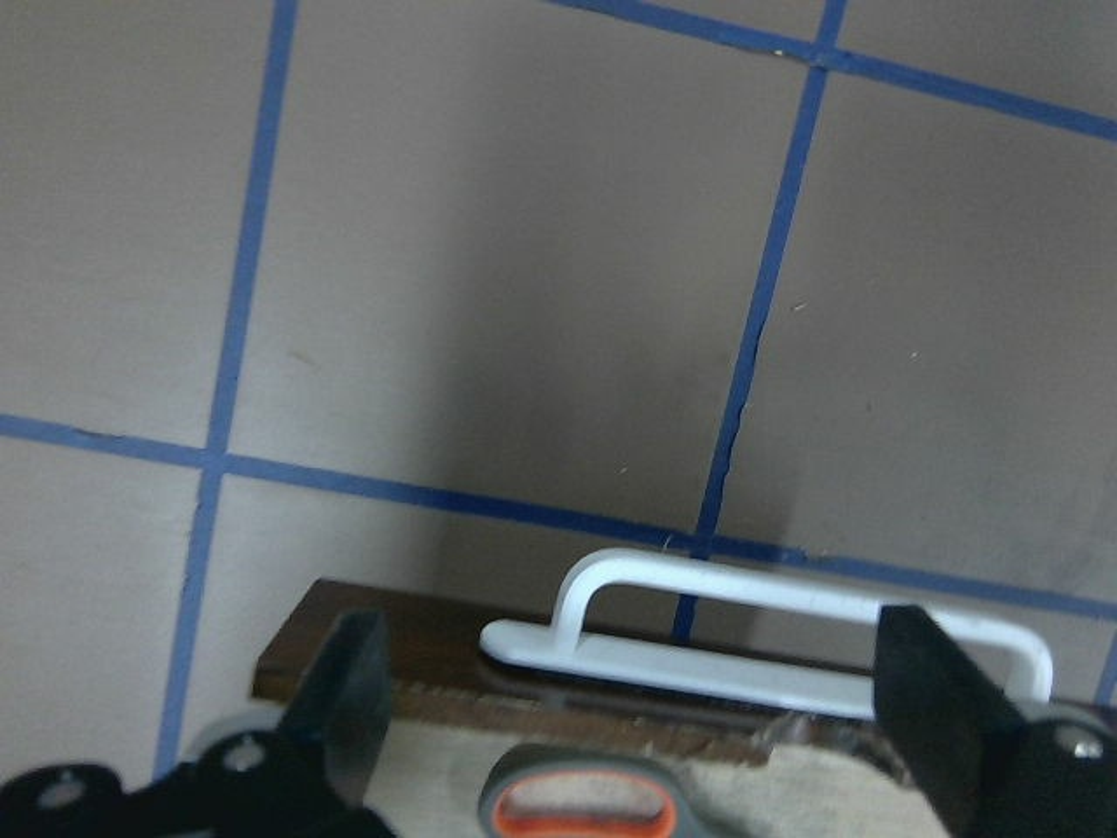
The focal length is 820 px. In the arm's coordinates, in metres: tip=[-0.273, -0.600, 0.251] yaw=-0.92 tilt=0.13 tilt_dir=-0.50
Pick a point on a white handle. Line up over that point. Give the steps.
White handle: pixel (561, 646)
Where the gripper would land: (551, 421)
Error right in the image ≈ -0.009 m
Error up in the image ≈ -0.043 m
Image right, in the arm's axes = (cos(yaw), sin(yaw)) = (cos(-0.92), sin(-0.92)) = (0.606, -0.796)
Image up, in the arm's axes = (-sin(yaw), cos(yaw)) = (0.796, 0.606)
Move = error right × image right + error up × image up = -0.009 × (0.606, -0.796) + (-0.043) × (0.796, 0.606) = (-0.040, -0.019) m
Goal = tip + move = (-0.273, -0.600) + (-0.040, -0.019) = (-0.313, -0.619) m
Distance to move = √((-0.040)² + (-0.019)²) = 0.044 m
Lined up to begin with (within 0.02 m)? 0.044 ≥ 0.02, so no
